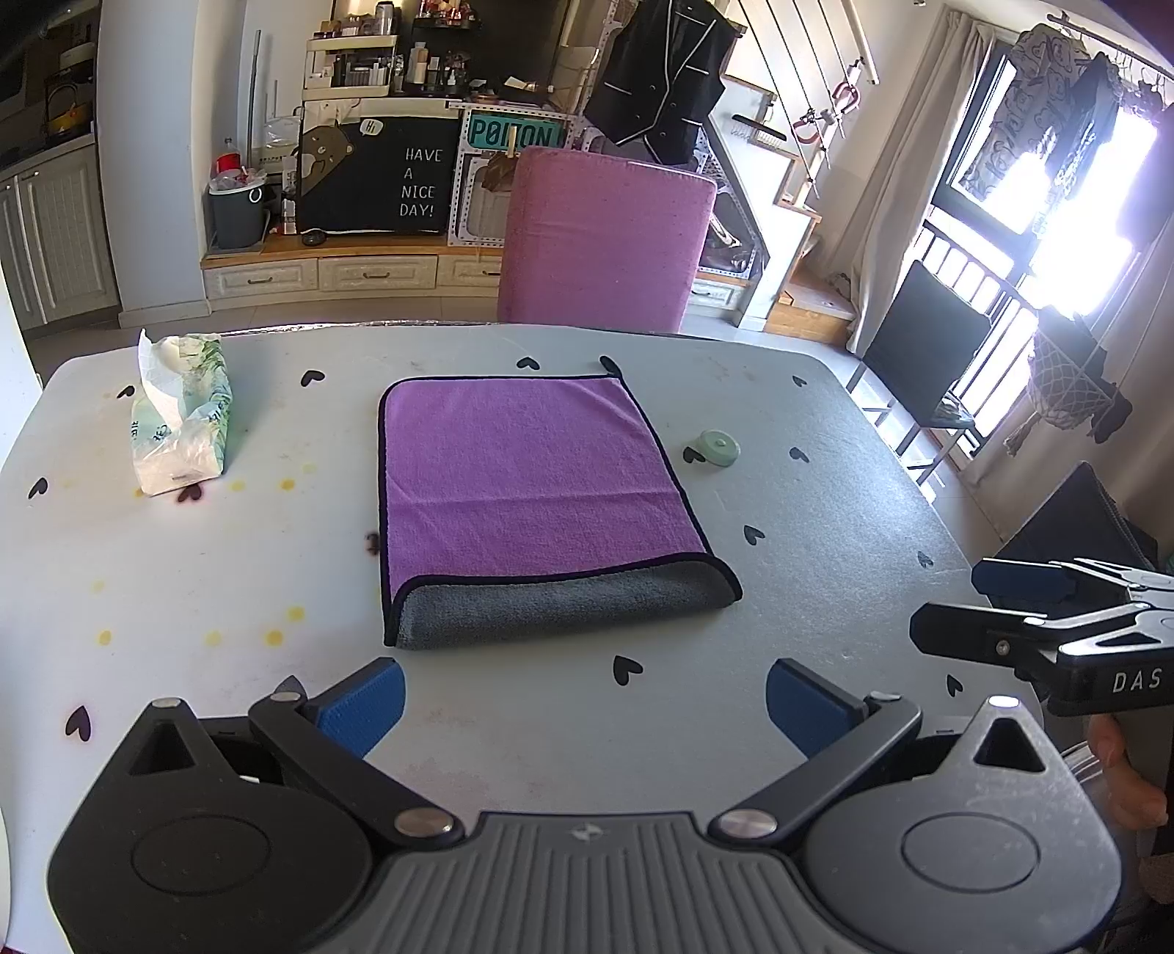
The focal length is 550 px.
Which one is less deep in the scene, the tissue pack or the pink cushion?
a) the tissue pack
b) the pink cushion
a
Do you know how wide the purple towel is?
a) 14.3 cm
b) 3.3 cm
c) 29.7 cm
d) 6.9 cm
c
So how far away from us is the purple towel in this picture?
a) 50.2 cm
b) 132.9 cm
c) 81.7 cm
a
